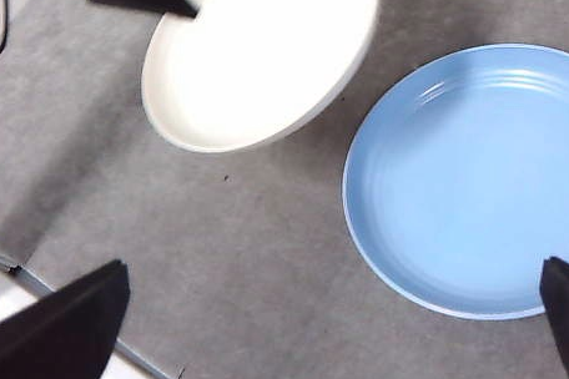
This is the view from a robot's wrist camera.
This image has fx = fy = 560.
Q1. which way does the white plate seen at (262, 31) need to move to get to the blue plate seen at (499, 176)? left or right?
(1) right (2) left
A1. (1) right

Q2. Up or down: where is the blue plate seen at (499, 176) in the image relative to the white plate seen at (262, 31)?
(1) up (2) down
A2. (2) down

